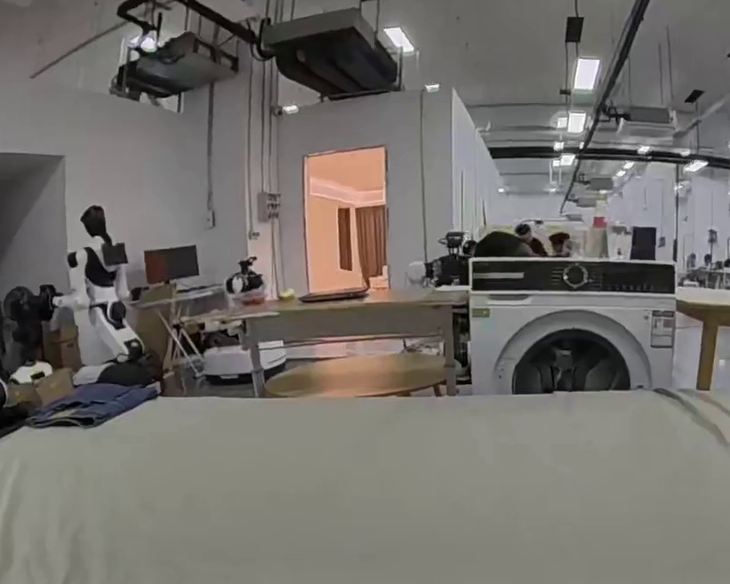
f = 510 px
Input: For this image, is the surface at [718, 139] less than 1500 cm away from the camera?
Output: yep
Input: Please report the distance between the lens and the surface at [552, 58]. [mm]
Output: roughly 8026 mm
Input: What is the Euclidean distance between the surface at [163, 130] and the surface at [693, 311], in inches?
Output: roughly 245.7 in
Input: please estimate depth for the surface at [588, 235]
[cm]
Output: roughly 170.9 cm
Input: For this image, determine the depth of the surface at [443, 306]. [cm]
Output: roughly 162.3 cm
